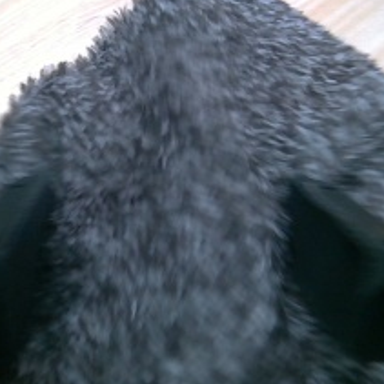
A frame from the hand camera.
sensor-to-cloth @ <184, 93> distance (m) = 0.112
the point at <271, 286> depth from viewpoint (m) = 0.095
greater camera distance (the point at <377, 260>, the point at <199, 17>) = point at <199, 17>
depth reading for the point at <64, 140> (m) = 0.100
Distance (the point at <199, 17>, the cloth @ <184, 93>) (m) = 0.033
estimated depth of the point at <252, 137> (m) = 0.110
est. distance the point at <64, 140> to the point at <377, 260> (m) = 0.074
